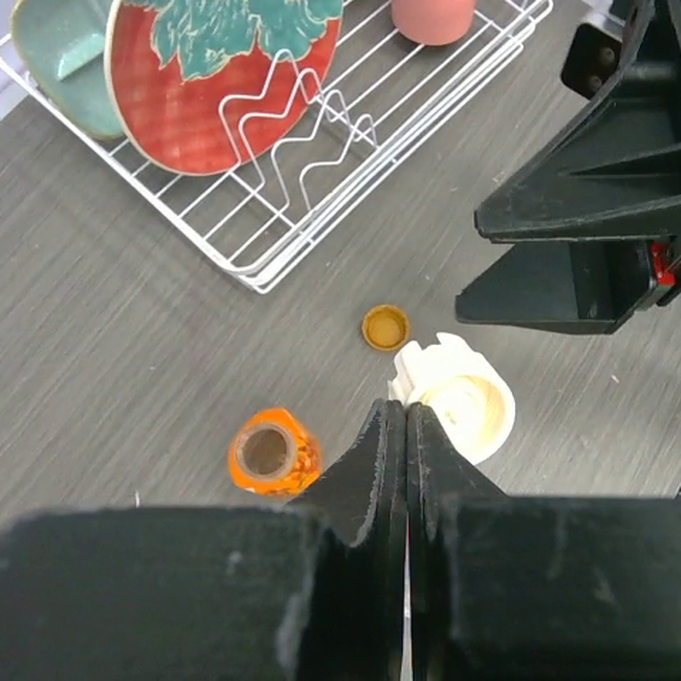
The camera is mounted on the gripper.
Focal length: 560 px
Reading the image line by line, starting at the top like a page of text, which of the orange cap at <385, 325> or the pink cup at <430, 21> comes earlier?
The pink cup.
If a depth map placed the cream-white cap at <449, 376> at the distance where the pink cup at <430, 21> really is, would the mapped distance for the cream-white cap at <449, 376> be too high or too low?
Too high.
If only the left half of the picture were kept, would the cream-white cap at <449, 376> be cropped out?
Yes.
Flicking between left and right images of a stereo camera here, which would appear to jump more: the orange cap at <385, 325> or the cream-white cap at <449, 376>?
The cream-white cap.
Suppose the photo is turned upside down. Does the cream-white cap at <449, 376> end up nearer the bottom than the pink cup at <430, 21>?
No.
